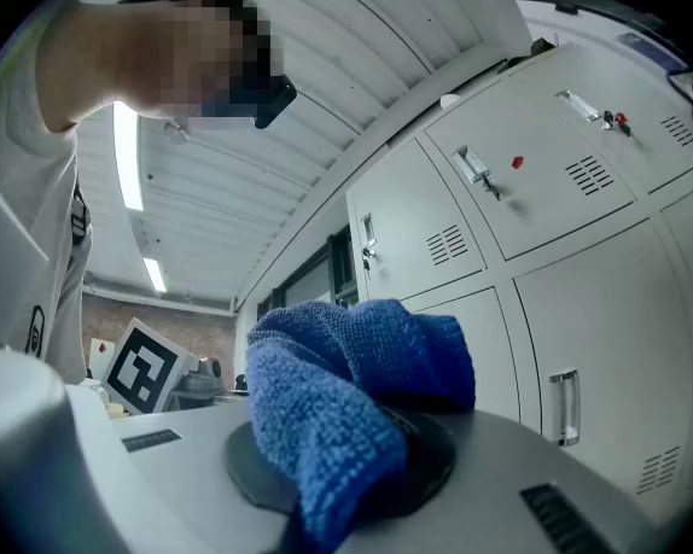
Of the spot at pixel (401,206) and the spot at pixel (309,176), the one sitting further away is the spot at pixel (309,176).
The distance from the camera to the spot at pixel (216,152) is 1.15m.
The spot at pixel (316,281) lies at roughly 2.14m from the camera.
